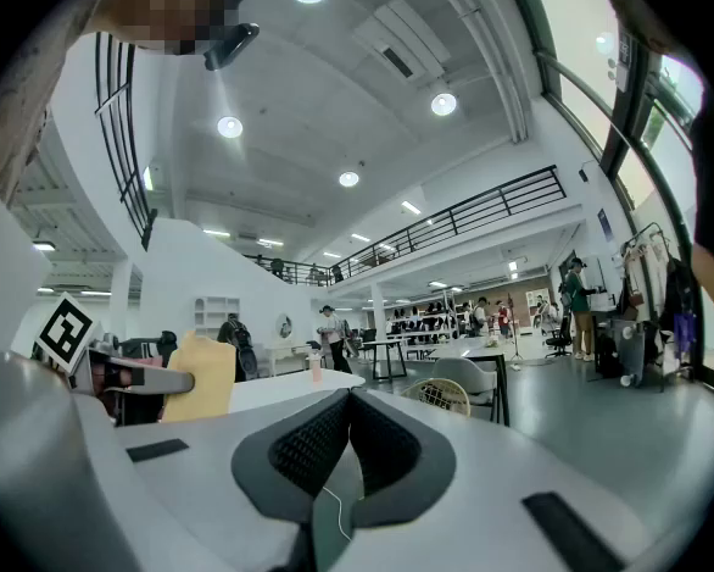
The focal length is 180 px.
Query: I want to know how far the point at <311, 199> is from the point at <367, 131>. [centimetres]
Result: 297.7 centimetres or so.
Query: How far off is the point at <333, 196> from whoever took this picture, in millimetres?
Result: Close to 6048 millimetres.
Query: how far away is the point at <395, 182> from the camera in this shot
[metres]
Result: That's 5.138 metres.
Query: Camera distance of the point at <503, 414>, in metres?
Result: Depth: 0.956 metres.
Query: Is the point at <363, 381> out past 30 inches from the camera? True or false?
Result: true
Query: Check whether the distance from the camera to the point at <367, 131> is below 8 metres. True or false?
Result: true
